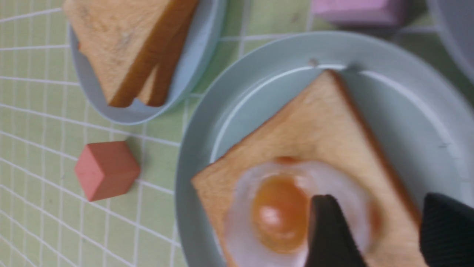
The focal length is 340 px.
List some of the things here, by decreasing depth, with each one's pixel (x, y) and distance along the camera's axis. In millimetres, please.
- pink block: [104, 170], 279 mm
- bread slice: [154, 92], 264 mm
- bread slice: [122, 41], 250 mm
- fried egg: [267, 220], 191 mm
- bread slice: [322, 123], 174 mm
- large gray plate: [424, 127], 160 mm

